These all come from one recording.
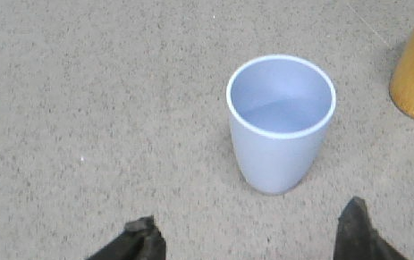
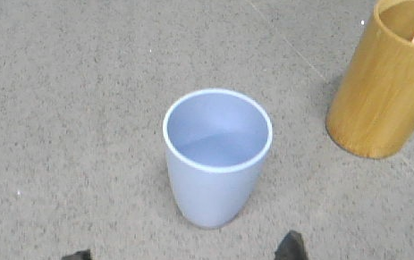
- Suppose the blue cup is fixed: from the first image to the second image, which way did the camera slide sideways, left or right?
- right
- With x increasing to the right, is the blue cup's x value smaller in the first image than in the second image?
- no
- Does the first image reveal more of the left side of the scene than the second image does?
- yes
